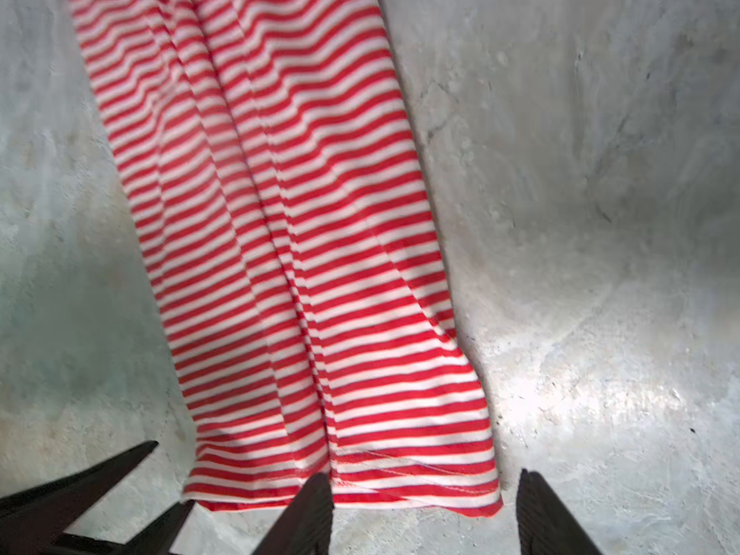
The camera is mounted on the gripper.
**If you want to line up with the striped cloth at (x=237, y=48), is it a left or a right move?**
left

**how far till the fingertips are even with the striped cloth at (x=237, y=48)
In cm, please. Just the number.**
18

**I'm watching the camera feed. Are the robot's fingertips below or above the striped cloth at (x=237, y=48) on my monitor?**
below

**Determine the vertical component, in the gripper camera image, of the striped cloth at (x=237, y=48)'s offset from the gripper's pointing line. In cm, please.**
10 up

